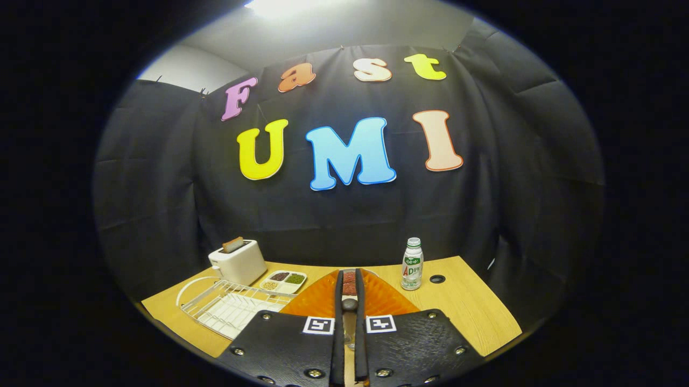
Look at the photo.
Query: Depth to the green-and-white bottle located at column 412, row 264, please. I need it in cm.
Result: About 41.5cm.
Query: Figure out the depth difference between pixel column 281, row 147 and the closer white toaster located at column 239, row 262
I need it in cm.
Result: About 19.6cm.
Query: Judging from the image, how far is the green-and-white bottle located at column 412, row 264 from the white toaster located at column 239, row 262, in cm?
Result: About 55.7cm.
